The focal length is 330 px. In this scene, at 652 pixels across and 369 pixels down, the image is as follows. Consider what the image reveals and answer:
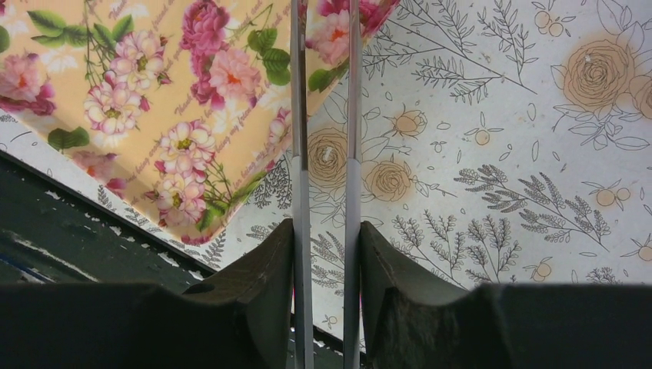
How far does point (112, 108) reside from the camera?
215 millimetres

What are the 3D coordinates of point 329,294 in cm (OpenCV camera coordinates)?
(0.0, 7.3, 23.0)

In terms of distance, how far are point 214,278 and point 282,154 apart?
12.5 centimetres

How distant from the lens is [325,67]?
20.5 centimetres

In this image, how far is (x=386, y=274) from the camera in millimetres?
85

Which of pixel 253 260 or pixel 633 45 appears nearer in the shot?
pixel 253 260

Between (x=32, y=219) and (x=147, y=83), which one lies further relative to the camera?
(x=32, y=219)

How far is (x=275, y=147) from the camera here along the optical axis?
206mm

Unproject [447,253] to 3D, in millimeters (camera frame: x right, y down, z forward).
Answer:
(79, 43, 222)

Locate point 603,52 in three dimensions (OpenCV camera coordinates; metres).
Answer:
(0.166, -0.082, 0.199)

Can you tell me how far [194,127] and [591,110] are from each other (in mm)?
250

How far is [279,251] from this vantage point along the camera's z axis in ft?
0.338

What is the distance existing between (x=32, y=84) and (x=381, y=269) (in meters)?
0.260

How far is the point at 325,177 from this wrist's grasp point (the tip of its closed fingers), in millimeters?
74

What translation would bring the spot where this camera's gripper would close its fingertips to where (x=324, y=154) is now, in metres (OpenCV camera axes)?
(-0.002, -0.040, 0.067)

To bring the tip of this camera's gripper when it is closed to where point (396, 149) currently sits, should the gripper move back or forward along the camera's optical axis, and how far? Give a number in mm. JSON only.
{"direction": "forward", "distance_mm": 64}

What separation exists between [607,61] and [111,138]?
317mm

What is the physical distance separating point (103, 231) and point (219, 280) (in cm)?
19.9

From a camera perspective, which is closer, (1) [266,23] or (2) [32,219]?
(1) [266,23]

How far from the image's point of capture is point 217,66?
0.206 metres

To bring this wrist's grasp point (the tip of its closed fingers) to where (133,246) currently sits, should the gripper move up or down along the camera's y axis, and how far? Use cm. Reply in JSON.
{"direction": "down", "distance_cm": 2.2}

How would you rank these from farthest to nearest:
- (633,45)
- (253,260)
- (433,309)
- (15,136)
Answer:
(15,136)
(633,45)
(253,260)
(433,309)

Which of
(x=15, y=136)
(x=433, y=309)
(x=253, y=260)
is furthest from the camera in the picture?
(x=15, y=136)

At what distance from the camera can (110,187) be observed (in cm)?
20.9

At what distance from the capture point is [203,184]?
0.722ft

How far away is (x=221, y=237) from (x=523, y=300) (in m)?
0.217

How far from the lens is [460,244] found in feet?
0.723
